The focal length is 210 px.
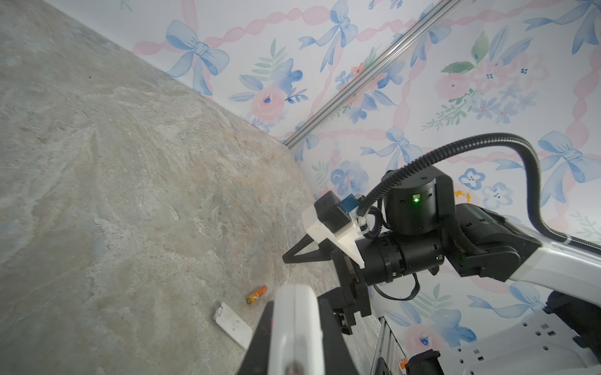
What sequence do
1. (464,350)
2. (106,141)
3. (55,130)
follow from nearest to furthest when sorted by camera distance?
1. (55,130)
2. (106,141)
3. (464,350)

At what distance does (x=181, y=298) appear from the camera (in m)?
0.234

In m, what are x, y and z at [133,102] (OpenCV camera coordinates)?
(-0.256, -0.134, 0.332)

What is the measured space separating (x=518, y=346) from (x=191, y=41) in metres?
0.804

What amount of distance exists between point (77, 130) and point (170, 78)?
0.268 meters

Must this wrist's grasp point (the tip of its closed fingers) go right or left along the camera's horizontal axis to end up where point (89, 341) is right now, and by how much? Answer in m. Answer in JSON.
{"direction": "left", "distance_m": 0.159}

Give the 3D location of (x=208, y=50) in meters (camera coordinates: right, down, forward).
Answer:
(-0.204, -0.310, 0.490)

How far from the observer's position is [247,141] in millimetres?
601

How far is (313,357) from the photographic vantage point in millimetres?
61

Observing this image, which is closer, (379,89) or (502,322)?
(502,322)

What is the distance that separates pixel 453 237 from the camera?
244 millimetres

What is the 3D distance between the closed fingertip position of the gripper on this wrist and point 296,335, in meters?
0.029

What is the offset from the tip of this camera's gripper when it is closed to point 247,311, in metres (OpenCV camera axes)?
(-0.067, 0.106, 0.201)

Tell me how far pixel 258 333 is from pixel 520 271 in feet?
1.097

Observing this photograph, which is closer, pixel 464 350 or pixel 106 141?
pixel 106 141

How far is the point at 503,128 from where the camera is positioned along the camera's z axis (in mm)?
620

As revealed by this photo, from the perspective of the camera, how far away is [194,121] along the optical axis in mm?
437

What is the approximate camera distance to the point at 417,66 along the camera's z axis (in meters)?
0.750

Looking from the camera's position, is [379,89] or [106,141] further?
[379,89]

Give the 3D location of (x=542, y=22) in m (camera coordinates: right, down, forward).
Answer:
(0.709, -0.457, 0.604)

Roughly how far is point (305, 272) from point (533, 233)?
14.43 inches

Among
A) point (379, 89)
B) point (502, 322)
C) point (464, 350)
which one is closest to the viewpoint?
point (464, 350)

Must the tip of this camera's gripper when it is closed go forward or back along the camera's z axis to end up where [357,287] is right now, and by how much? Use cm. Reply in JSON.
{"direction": "forward", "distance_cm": 14.0}

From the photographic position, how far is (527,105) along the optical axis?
0.601 m

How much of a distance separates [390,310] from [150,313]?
746 mm

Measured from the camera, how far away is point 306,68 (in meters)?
0.673

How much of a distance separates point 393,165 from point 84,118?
78.8 cm
